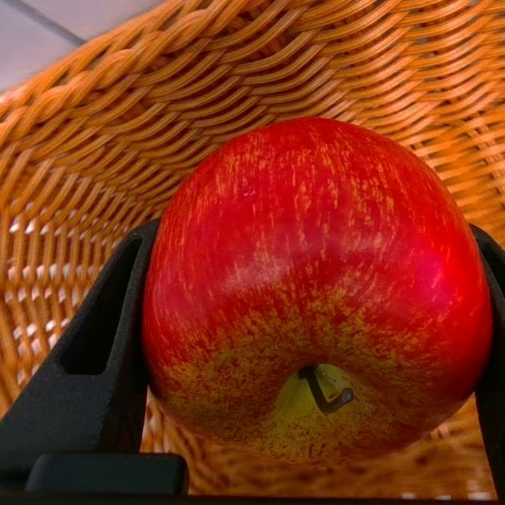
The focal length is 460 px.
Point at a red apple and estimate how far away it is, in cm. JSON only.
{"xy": [317, 278], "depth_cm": 7.1}
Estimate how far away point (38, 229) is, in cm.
17.2
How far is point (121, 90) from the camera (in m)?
0.134
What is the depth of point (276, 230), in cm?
7.3
